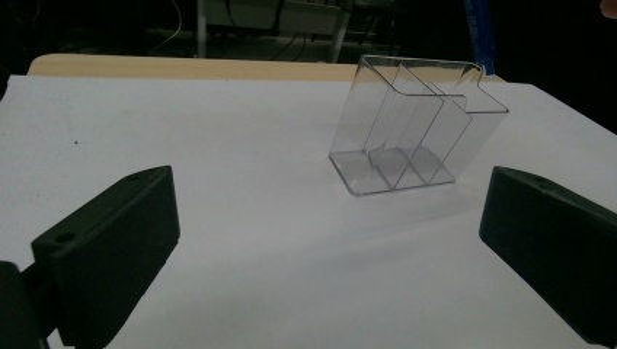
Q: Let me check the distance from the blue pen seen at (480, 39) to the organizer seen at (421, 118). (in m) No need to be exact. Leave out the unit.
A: 0.06
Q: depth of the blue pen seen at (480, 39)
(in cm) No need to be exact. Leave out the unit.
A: 20
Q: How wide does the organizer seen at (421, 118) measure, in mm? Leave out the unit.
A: 132
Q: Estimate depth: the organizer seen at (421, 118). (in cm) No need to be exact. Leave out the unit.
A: 23
